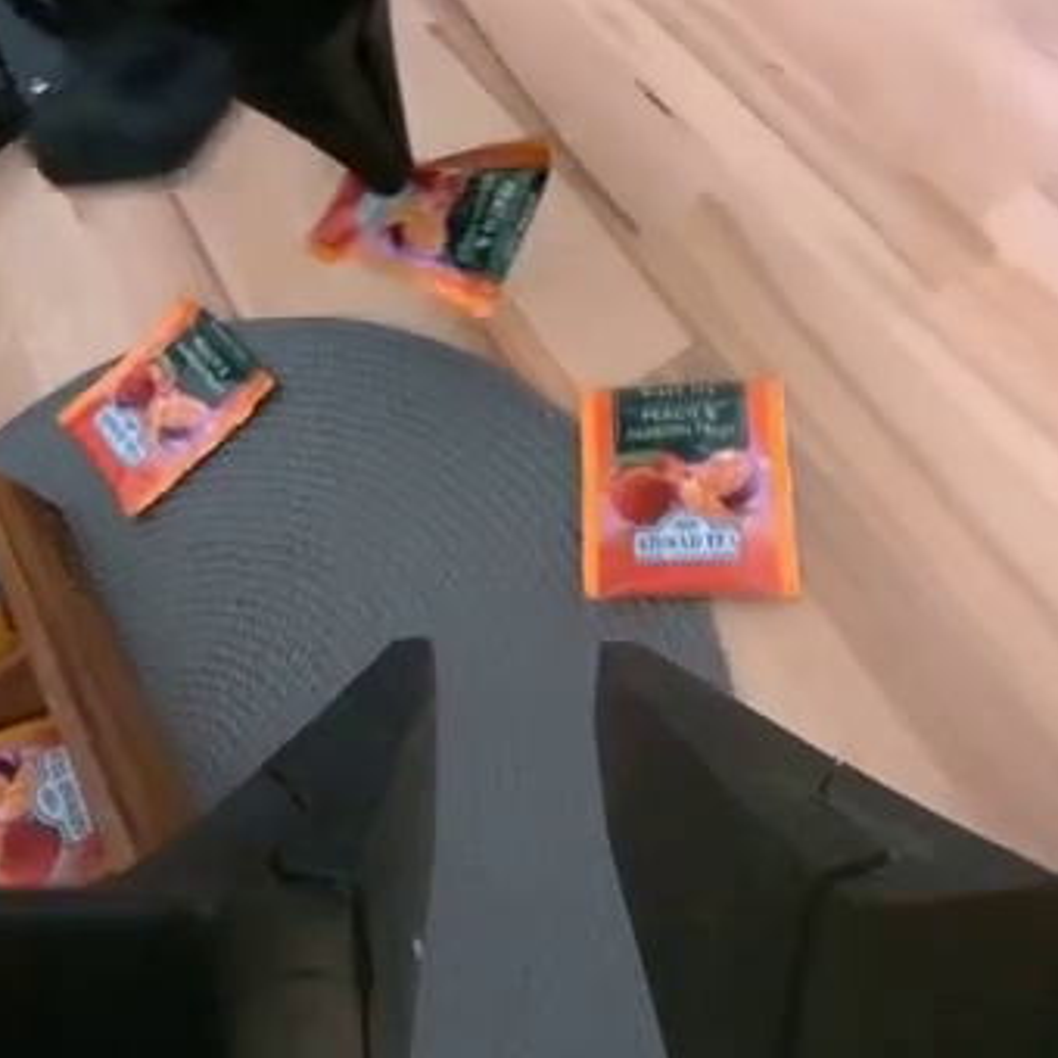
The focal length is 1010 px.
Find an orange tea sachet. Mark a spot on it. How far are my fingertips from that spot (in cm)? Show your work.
Where the fingertips would meet: pixel (523, 681), depth ≈ 10.9 cm
Orange tea sachet: pixel (689, 493), depth ≈ 32.0 cm
Ahead = object depth - fingertip depth = 32.0 - 10.9 = 21.1 cm
Right of the fingertips ≈ 7.3 cm
Down from the fingertips ≈ -2.4 cm
Straight-line distance = √(ahead² + right² + down²) = √(21.1² + 7.3² + (-2.4)²) = 22.5 cm
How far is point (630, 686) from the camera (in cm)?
9.5
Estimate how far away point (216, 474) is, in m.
0.388
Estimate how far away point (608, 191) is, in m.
0.382
